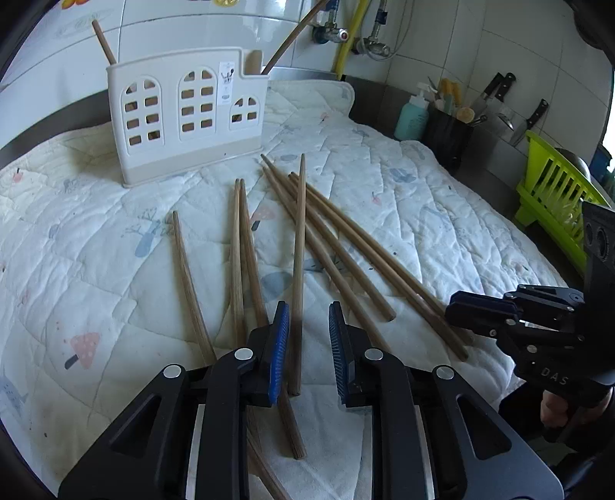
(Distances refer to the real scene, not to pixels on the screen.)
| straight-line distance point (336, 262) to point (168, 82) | 23.7 cm |
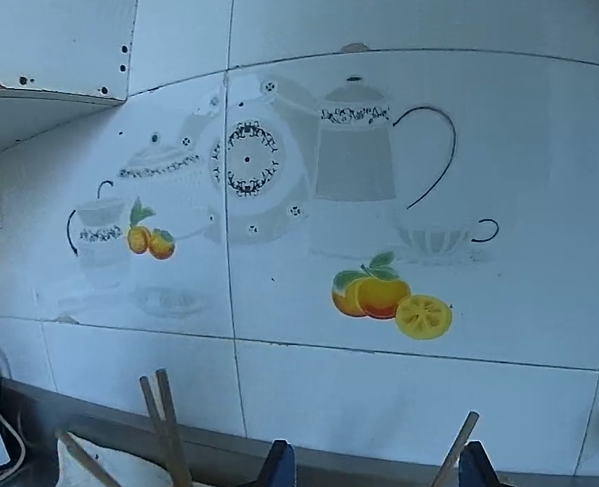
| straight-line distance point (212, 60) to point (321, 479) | 40.7 cm |
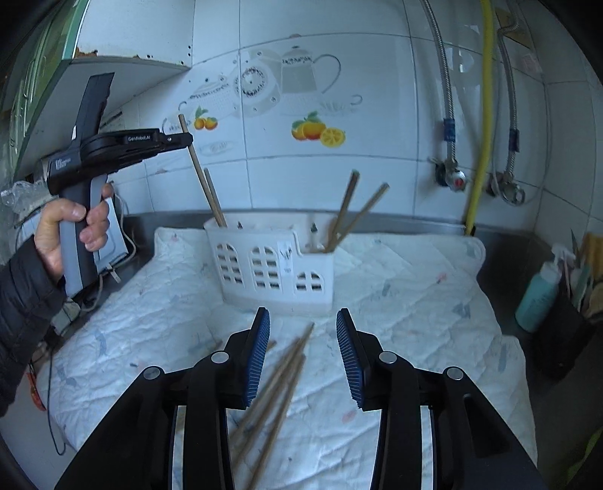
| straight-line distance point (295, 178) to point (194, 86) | 32.4 cm |
